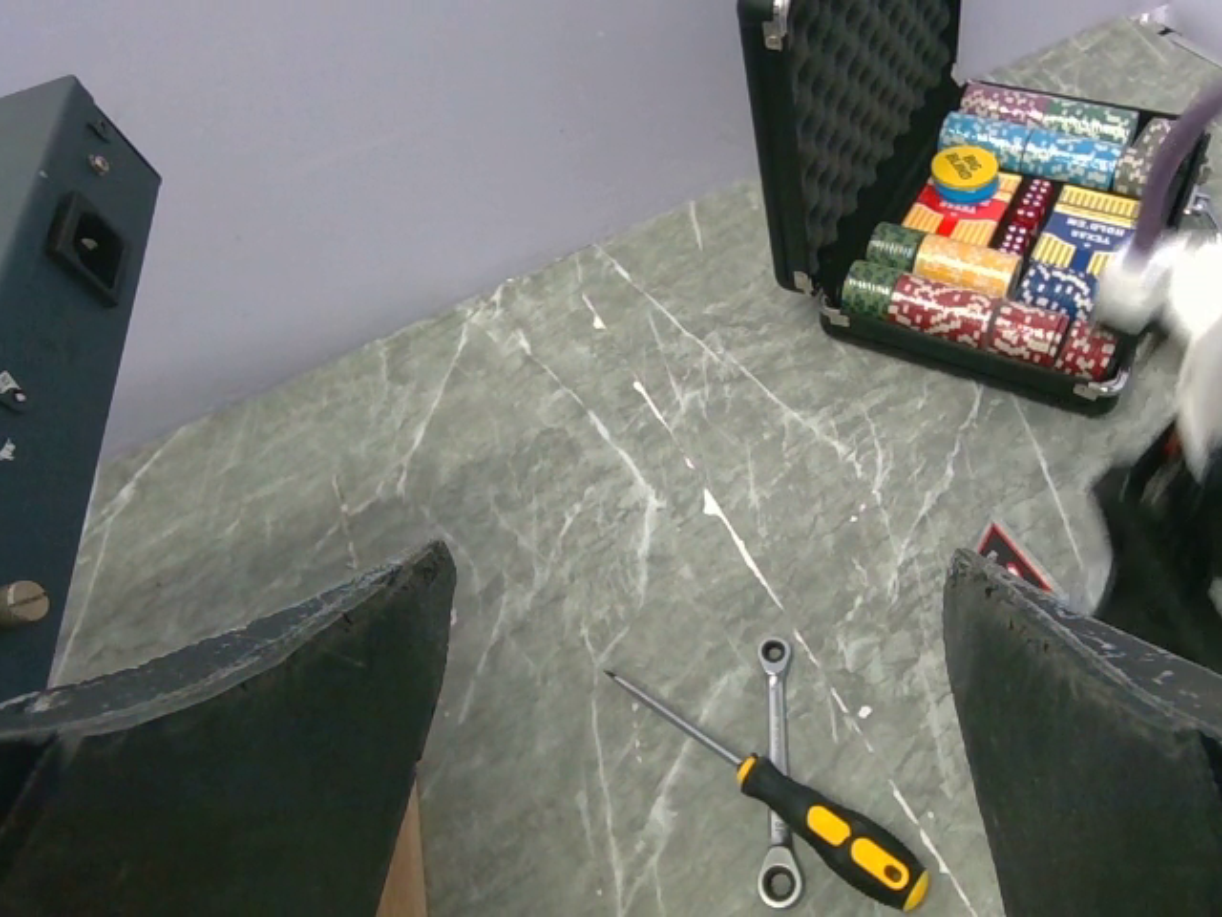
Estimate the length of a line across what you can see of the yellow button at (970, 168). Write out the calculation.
Physical size ~ 5.0 cm
Endpoints: (932, 168), (997, 168)
Size in the image = 997 - 932 = 65 px
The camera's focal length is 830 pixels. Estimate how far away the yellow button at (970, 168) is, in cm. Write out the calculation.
Distance = focal length * physical size / size in the image = 830 * 5.0 / 65 = 63.8 cm
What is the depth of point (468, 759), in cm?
45.9
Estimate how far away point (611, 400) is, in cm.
59.7
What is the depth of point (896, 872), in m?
0.377
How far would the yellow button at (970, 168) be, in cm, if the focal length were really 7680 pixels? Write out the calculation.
Distance = focal length * physical size / size in the image = 7680 * 5.0 / 65 = 590.8 cm
